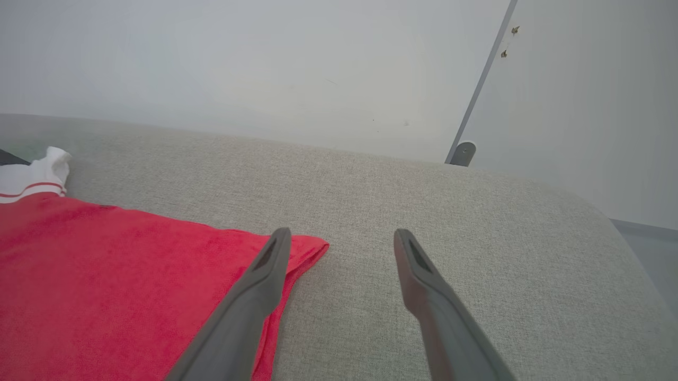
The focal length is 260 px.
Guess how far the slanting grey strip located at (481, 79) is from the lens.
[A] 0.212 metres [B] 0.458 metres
[B] 0.458 metres
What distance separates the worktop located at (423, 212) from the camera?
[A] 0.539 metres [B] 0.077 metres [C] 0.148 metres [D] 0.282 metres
[D] 0.282 metres
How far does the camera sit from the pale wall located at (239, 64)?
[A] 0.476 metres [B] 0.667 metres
[A] 0.476 metres
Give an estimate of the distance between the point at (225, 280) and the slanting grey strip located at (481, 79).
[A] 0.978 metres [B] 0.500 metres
[B] 0.500 metres
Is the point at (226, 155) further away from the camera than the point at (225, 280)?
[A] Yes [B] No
[A] Yes
